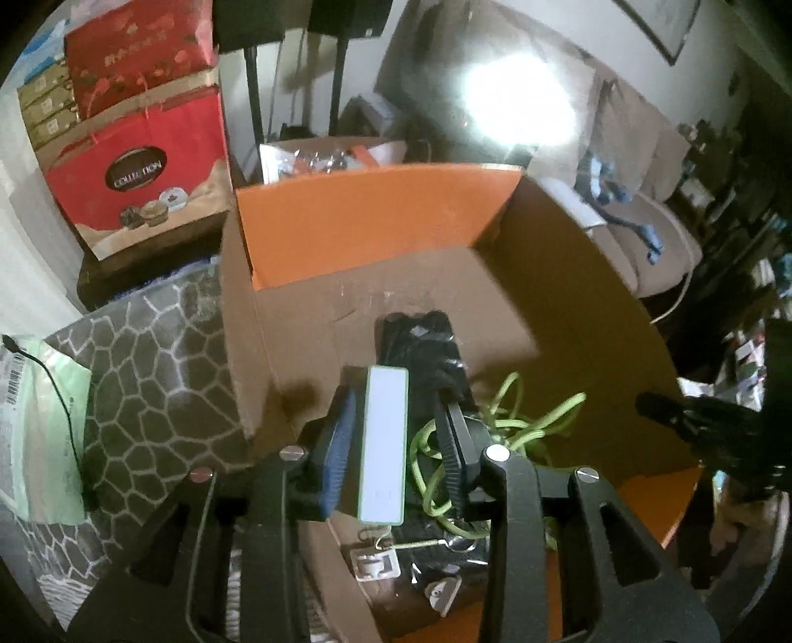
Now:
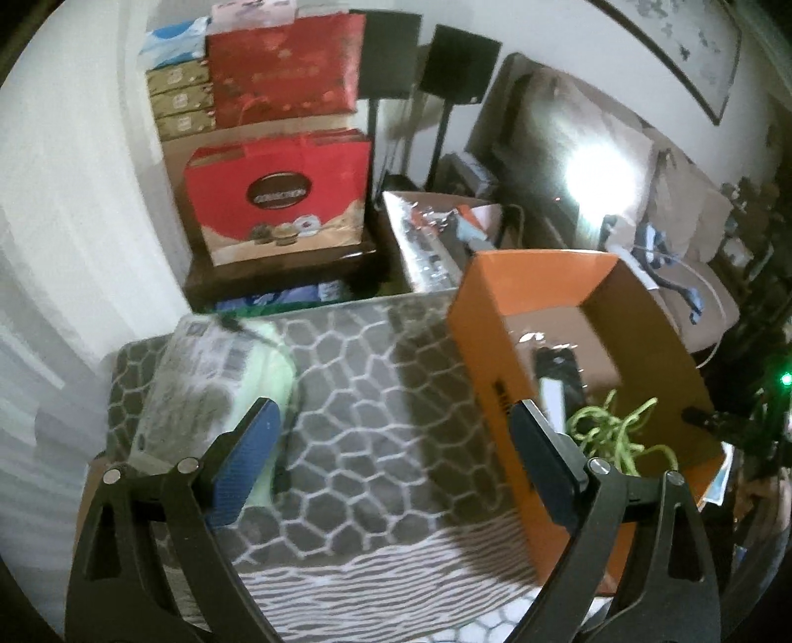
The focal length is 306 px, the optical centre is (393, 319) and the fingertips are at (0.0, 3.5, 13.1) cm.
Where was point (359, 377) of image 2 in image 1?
[145, 378]
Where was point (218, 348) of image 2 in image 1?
[7, 369]
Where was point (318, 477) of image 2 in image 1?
[119, 497]
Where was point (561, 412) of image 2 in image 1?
[400, 421]
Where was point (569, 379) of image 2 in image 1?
[438, 359]
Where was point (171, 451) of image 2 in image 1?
out of view
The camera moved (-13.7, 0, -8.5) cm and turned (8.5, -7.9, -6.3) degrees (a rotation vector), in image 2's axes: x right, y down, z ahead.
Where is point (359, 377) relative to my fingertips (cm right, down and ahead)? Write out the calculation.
Match in image 1: (145, 378)
Lens distortion: too large to triangulate
Estimated depth ~ 27.5 cm
Right of the camera = (x - centre x) * depth / focal length = (359 - 393) * 27.5 / 306 = -3.1 cm
Down from the camera = (y - centre y) * depth / focal length = (377 - 319) * 27.5 / 306 = 5.2 cm
Offset = (right, down, depth) - fingertips = (-3.1, 5.2, 27.5) - (0.0, 3.5, 13.1) = (-3.1, 1.7, 14.4) cm
Between the fingers? no
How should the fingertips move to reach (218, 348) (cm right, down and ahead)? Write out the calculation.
Match in image 1: (7, 369)
Lens distortion: too large to triangulate
Estimated depth ~ 18.5 cm
Right of the camera ~ -12.0 cm
Down from the camera ~ 2.0 cm
Offset = (right, down, depth) - fingertips = (-12.0, 2.0, 18.5) - (0.0, 3.5, 13.1) = (-12.0, -1.5, 5.4) cm
Between the fingers? no
